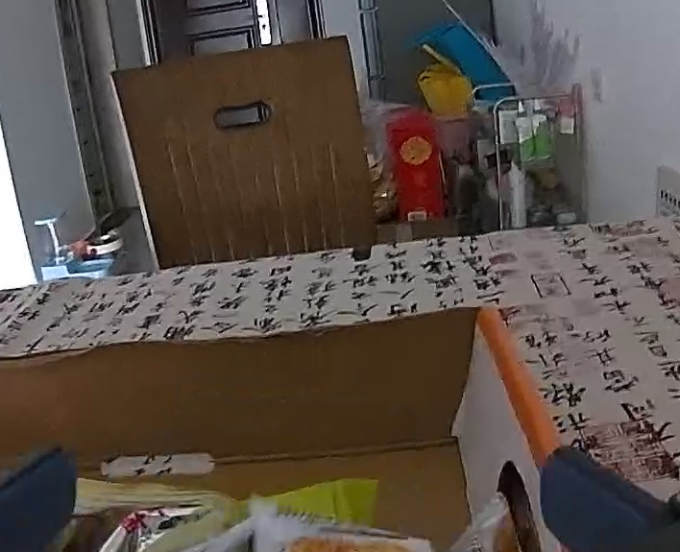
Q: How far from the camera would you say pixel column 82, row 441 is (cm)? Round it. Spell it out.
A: thirty-three centimetres
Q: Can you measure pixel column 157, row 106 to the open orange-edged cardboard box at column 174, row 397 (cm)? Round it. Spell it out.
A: eighty-six centimetres
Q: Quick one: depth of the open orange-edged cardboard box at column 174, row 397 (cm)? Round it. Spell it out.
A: thirty-two centimetres
